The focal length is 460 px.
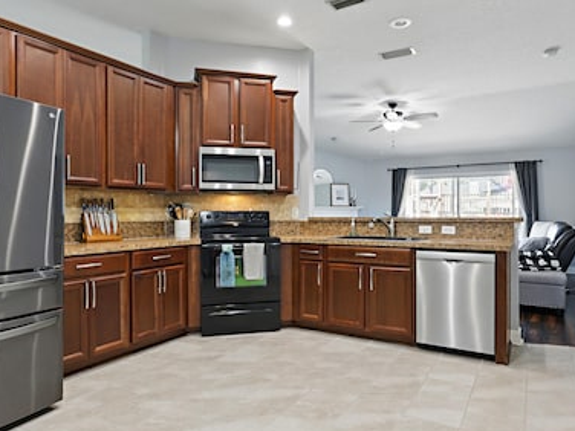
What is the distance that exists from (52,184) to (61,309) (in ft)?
2.28

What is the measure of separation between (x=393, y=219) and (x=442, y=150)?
6649 mm

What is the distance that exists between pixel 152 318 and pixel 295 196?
1.90 meters

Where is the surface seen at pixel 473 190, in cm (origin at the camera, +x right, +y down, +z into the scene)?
(436, -59, 1055)

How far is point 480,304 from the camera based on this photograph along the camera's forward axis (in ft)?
10.7

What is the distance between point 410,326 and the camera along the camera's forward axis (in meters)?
3.58

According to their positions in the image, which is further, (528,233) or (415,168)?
(415,168)

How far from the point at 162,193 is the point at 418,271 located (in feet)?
8.16

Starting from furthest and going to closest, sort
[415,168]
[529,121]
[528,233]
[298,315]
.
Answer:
[415,168]
[528,233]
[529,121]
[298,315]

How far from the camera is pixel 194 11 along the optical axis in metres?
3.97

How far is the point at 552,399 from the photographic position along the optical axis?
101 inches

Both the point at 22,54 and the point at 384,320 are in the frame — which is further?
the point at 384,320

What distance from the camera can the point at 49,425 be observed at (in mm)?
2340

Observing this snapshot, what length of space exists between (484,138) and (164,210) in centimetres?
687

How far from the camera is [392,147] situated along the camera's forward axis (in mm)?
9988

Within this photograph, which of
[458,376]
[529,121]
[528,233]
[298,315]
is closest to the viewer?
[458,376]

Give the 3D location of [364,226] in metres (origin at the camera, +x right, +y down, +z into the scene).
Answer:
(0.75, 0.11, 4.39)

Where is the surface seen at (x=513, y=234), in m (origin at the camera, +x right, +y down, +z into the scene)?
(1.89, 0.16, 3.76)

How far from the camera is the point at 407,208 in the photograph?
11.3 m

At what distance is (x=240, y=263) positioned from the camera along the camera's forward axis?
4.04 meters

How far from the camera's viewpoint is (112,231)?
12.8 ft

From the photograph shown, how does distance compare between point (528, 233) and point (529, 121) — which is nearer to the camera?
point (529, 121)

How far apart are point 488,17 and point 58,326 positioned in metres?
4.11
